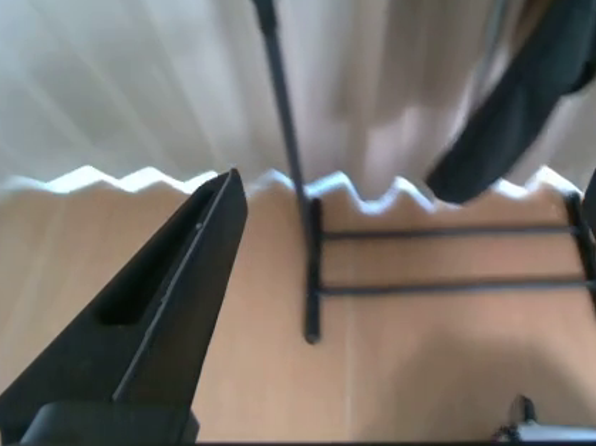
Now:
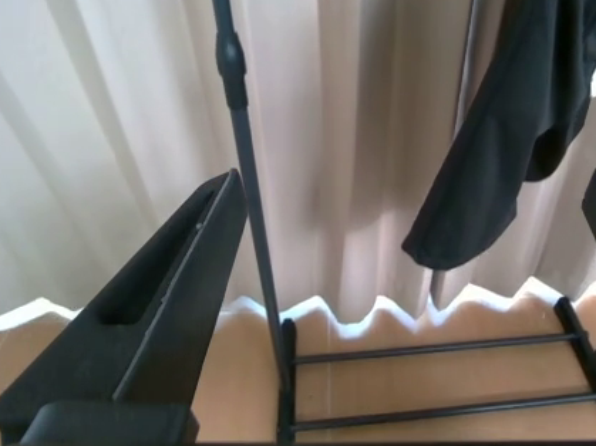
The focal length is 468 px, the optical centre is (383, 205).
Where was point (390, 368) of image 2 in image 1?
[406, 246]
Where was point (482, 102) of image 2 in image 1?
[513, 73]
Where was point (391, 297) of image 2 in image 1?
[411, 180]
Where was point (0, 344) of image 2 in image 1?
[60, 204]
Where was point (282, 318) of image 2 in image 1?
[309, 194]
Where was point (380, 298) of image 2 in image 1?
[400, 180]
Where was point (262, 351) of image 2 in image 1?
[291, 224]
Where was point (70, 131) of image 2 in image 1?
[98, 20]
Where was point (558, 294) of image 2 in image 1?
[571, 186]
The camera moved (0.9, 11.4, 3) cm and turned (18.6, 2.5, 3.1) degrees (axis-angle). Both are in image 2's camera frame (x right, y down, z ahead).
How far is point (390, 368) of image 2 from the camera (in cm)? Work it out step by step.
In image 1: (406, 246)
Lens distortion: small
Corrected for the turn = (406, 246) rotated by (-18.6, -2.5, -3.1) degrees = (393, 408)
Shift in y = 408 - 368 = 40 px
Pixels from centre = 408 - 205 = 203 px
Depth = (focal length · move down - pixels from centre · move ahead) / shift = (468 · 11.4 - 203 · 3) / 40 = (5335.2 - 609) / 40 = 4726.2 / 40 = 118.2 cm
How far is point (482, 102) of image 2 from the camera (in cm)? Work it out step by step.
In image 1: (513, 73)
Lens distortion: small
Corrected for the turn = (513, 73) rotated by (-18.6, -2.5, -3.1) degrees = (484, 223)
Shift in y = 223 - 102 = 121 px
Pixels from centre = 223 - 205 = 18 px
Depth = (focal length · move down - pixels from centre · move ahead) / shift = (468 · 11.4 - 18 · 3) / 121 = (5335.2 - 54) / 121 = 5281.2 / 121 = 43.6 cm
